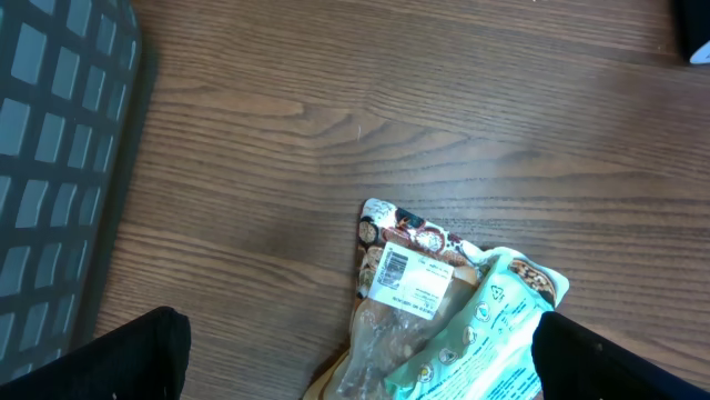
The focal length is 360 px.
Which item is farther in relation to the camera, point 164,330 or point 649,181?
point 649,181

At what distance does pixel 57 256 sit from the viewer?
21.3cm

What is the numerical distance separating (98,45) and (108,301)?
19.3 centimetres

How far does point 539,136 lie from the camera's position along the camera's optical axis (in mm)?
276

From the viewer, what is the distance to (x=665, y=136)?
27.2 centimetres

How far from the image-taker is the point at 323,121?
285mm

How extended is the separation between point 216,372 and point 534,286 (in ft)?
0.797

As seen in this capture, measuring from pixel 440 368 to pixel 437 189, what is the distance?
0.412ft

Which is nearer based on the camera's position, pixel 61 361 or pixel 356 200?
pixel 61 361

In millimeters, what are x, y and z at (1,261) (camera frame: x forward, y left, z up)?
(176, 176, -30)

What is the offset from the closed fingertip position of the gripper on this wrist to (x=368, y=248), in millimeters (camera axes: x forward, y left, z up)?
(158, -9, 1)

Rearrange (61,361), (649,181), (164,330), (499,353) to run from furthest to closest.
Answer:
(649,181) → (499,353) → (164,330) → (61,361)

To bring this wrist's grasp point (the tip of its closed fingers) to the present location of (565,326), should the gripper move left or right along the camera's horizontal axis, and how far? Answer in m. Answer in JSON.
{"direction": "right", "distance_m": 0.049}

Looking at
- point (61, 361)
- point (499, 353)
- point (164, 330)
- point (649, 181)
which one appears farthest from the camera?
point (649, 181)

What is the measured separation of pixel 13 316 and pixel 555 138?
363 mm

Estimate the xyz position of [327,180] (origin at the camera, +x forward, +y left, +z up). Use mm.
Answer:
(282, 23, 16)

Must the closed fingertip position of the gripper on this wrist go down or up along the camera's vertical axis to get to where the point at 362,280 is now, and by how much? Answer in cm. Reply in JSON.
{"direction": "down", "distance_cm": 2.1}

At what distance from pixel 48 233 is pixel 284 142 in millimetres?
158

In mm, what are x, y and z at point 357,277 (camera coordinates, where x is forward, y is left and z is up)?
(252, 0, -53)

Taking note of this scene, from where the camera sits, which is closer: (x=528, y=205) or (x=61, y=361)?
(x=61, y=361)

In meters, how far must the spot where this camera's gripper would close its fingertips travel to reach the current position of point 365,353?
0.155

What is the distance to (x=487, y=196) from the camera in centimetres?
27.5

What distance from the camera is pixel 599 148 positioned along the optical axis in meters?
0.273

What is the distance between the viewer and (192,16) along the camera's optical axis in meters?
0.297

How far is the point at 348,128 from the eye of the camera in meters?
0.284

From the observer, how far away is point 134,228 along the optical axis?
0.942ft

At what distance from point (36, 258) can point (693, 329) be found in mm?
433
